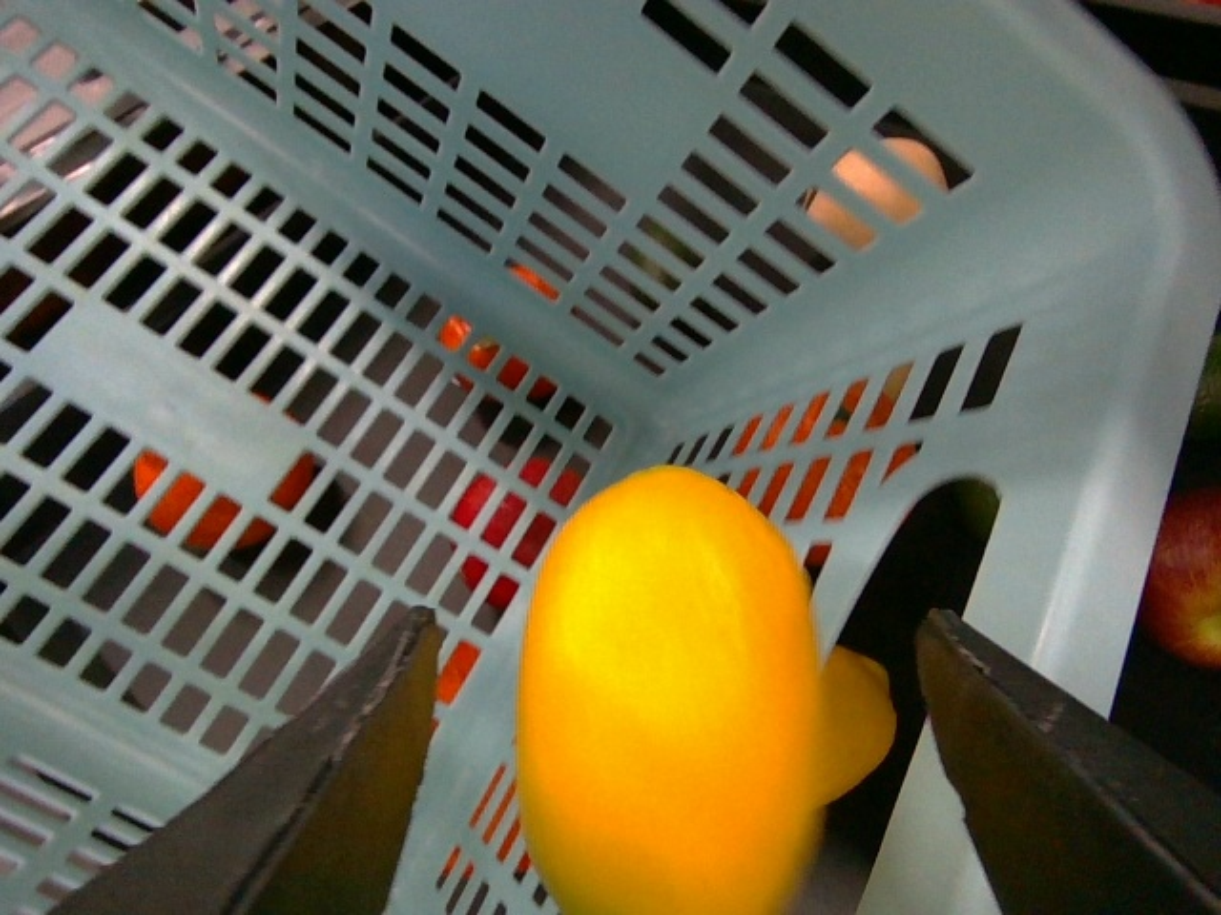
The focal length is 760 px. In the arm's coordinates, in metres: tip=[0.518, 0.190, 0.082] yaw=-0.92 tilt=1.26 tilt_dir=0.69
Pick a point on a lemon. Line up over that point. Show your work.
Lemon: pixel (680, 771)
Going straight down, the gripper lands at: (674, 722)
Offset right in the image ≈ 0.001 m
Offset up in the image ≈ -0.007 m
Image right, in the arm's axes = (cos(yaw), sin(yaw)) = (cos(-0.92), sin(-0.92)) = (0.606, -0.796)
Image up, in the arm's axes = (-sin(yaw), cos(yaw)) = (0.796, 0.606)
Move = offset right × image right + offset up × image up = 0.001 × (0.606, -0.796) + (-0.007) × (0.796, 0.606) = (-0.005, -0.005) m
Goal = tip + move = (0.518, 0.190) + (-0.005, -0.005) = (0.513, 0.185) m
Length of the move = √((-0.005)² + (-0.005)²) = 0.007 m
Already lined up (within 0.02 m)? 0.007 < 0.02, so yes
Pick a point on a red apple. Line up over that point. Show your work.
Red apple: pixel (1179, 609)
Going straight down, the gripper lands at: (674, 722)
Offset right in the image ≈ 0.219 m
Offset up in the image ≈ 0.125 m
Image right, in the arm's axes = (cos(yaw), sin(yaw)) = (cos(-0.92), sin(-0.92)) = (0.606, -0.796)
Image up, in the arm's axes = (-sin(yaw), cos(yaw)) = (0.796, 0.606)
Move = offset right × image right + offset up × image up = 0.219 × (0.606, -0.796) + 0.125 × (0.796, 0.606) = (0.232, -0.099) m
Goal = tip + move = (0.518, 0.190) + (0.232, -0.099) = (0.750, 0.091) m
Length of the move = √(0.232² + (-0.099)²) = 0.252 m
Already lined up (within 0.02 m)? 0.252 ≥ 0.02, so no
